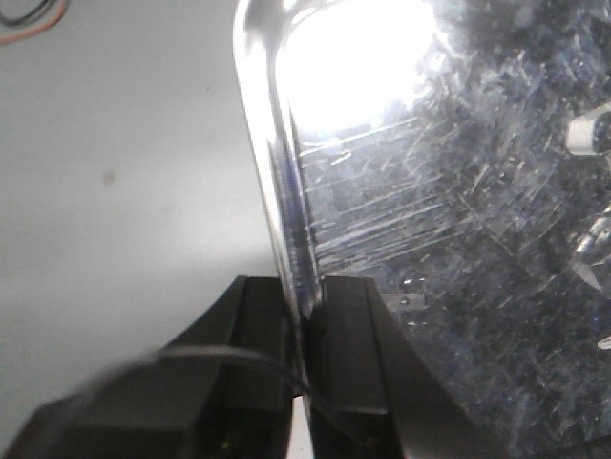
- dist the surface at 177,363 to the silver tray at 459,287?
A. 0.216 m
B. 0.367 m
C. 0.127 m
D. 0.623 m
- C
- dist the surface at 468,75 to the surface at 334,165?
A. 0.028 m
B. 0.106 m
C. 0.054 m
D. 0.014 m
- C
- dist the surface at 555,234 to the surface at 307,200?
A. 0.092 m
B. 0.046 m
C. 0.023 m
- A
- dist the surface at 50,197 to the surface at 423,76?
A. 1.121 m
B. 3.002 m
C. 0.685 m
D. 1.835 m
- A
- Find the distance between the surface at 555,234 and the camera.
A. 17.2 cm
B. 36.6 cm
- A
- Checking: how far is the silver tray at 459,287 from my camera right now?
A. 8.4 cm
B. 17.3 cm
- B
